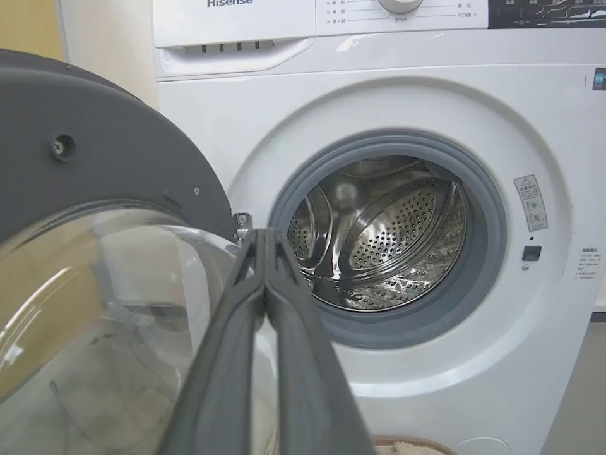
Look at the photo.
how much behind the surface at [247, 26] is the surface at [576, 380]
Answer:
Approximately 19 inches
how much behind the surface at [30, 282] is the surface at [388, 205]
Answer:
Approximately 25 inches
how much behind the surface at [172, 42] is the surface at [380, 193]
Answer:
Approximately 17 inches
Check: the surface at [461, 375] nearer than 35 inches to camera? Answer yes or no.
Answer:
Yes
